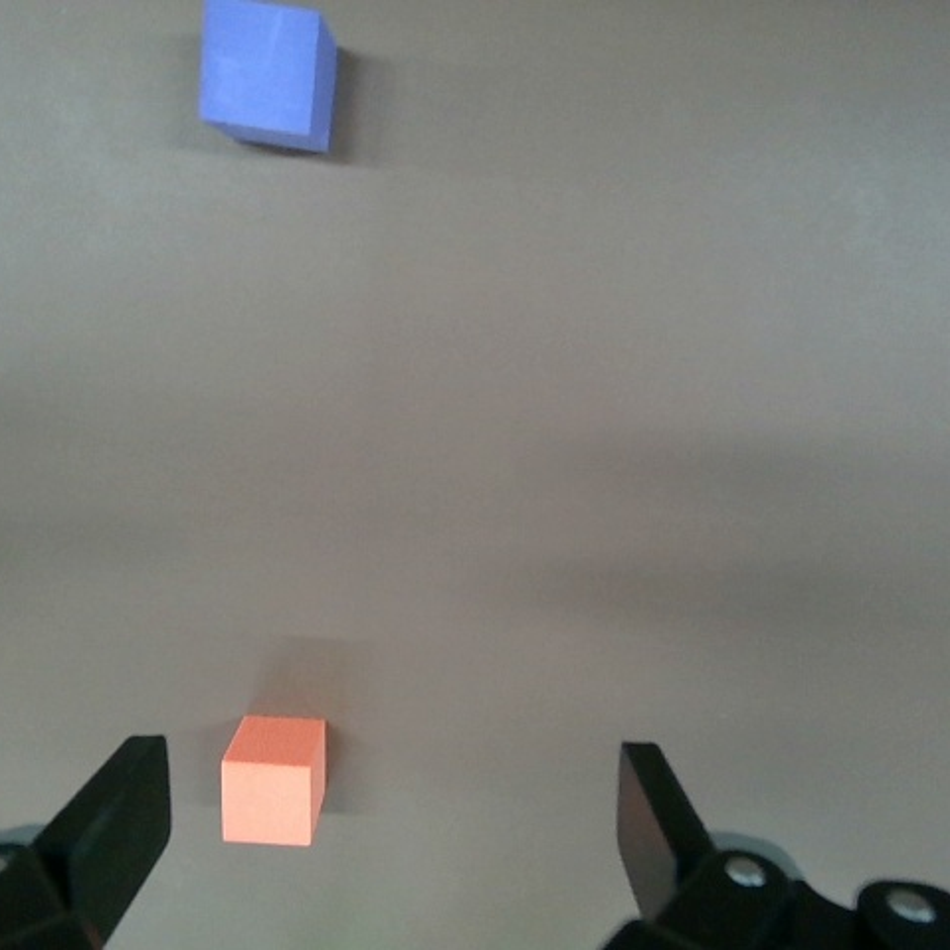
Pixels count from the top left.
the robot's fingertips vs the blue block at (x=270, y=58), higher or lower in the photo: Lower.
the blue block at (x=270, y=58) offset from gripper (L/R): 8 centimeters to the left.
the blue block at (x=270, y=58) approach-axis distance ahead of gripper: 27 centimeters.
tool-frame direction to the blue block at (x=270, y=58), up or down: Up.
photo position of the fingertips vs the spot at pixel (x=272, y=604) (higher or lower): Lower.
